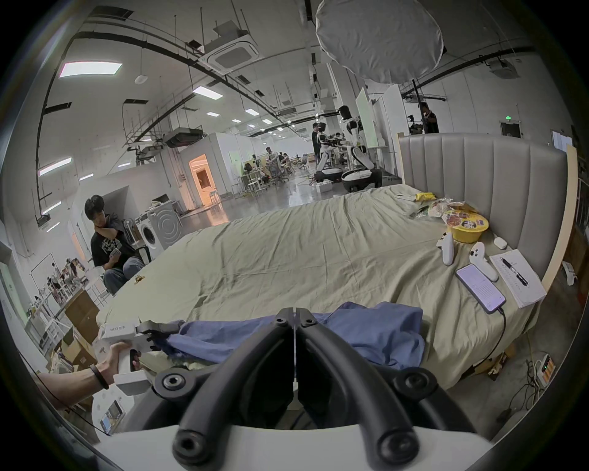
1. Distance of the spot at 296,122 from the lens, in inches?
I'd say 260.9in.
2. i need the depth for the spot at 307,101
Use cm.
641.7cm from the camera.
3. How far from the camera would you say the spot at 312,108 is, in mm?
6567mm or so.
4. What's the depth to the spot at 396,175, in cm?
About 313.6cm from the camera.
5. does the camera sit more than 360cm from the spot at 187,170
yes
